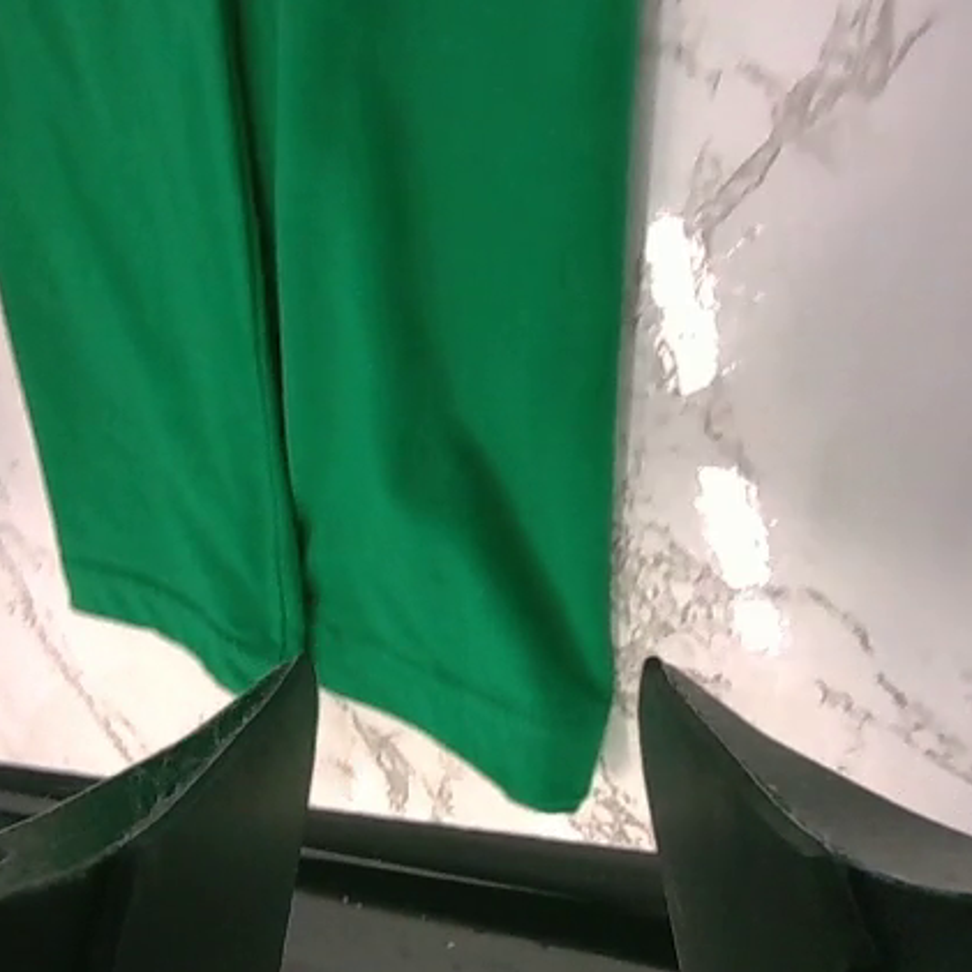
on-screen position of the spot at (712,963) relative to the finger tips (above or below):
below
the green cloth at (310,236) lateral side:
left
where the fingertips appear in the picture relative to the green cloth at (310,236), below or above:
below
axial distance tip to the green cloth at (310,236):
9.5 cm
